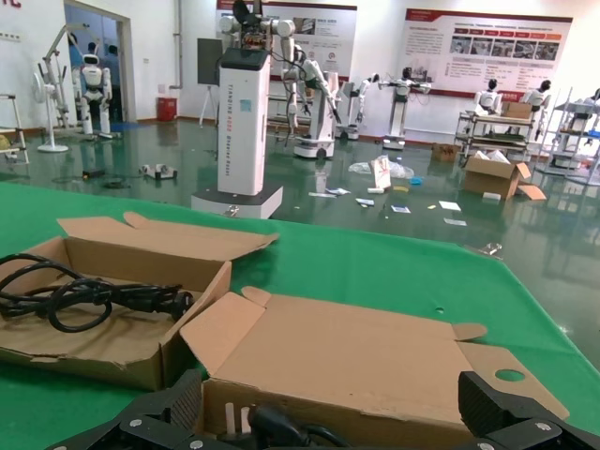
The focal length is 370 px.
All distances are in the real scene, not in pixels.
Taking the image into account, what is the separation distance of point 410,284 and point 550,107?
702.5 centimetres

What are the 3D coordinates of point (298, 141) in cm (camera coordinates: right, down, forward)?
(-5.3, -132.9, 567.4)

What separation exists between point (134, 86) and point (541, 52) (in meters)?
6.778

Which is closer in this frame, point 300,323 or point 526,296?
point 300,323

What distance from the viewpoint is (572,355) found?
0.429m

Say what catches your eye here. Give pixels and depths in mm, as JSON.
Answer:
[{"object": "lid", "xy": [375, 357], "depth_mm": 360}, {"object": "plug", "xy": [267, 427], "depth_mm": 254}]

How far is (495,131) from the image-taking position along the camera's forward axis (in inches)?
233.60

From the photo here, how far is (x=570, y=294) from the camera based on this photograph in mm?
2250

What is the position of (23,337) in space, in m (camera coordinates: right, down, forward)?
(-0.294, 0.117, 0.383)

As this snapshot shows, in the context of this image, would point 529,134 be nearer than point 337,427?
No

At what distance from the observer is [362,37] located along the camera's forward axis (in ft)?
20.912

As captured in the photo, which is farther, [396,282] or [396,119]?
[396,119]

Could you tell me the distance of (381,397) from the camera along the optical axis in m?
0.294

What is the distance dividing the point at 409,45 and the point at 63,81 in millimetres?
5448

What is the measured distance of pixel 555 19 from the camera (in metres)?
5.774

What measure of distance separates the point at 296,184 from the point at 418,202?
134.4 cm

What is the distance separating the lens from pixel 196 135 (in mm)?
6556

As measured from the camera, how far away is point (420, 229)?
10.267ft
